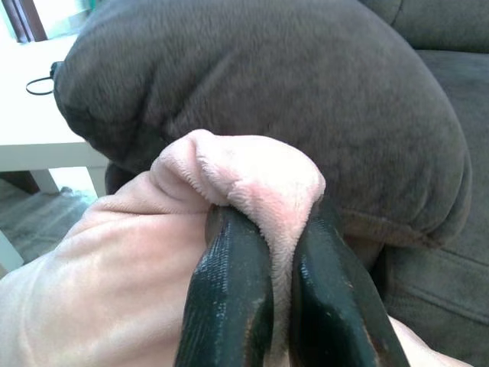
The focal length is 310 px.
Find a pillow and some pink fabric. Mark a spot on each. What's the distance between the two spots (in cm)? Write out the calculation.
Pillow: pixel (315, 76), depth ≈ 13.9 cm
Pink fabric: pixel (97, 302), depth ≈ 10.5 cm
Difference in the image plane ≈ 12.1 cm
Depth difference = 13.9 - 10.5 = 3.4 cm
Straight-line distance = √(difference in the image plane² + depth difference²) = √(12.1² + 3.4²) = 12.6 cm
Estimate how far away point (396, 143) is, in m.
0.146
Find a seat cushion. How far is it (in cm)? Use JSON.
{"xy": [438, 294], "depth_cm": 24.3}
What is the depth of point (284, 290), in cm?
6.3
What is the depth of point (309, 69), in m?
0.140
